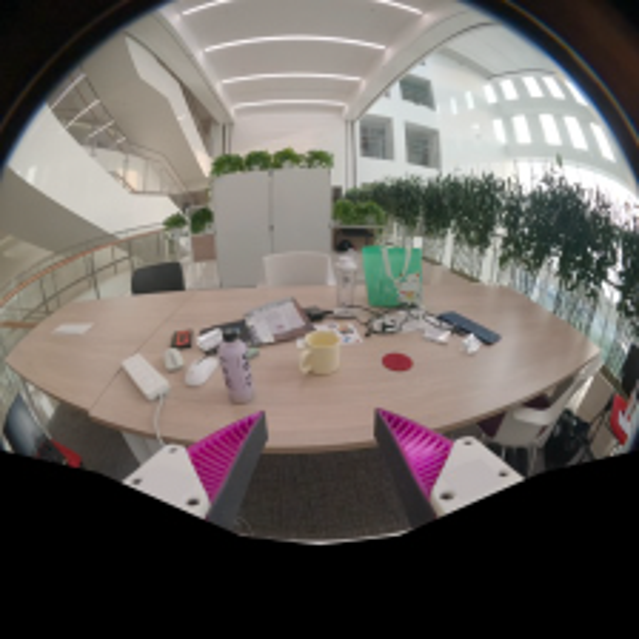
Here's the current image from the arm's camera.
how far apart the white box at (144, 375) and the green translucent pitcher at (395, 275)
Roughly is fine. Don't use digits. Ninety-eight centimetres
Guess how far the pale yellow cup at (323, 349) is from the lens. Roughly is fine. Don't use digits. Sixty-one centimetres
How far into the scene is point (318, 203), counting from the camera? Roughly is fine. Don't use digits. Three hundred two centimetres
